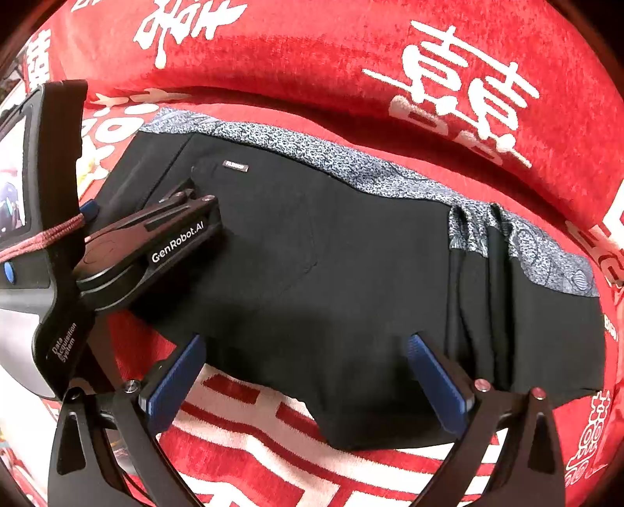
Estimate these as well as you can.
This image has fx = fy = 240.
Q: What distance separates the spot at pixel column 449, row 183 from the camera?
A: 21.5 centimetres
Q: Along the viewing direction, how far away is the spot at pixel column 350, row 190?
A: 19.3 centimetres
Q: Estimate the distance that separates the spot at pixel column 366, row 100 and the spot at pixel column 350, row 190.
A: 10.1 centimetres
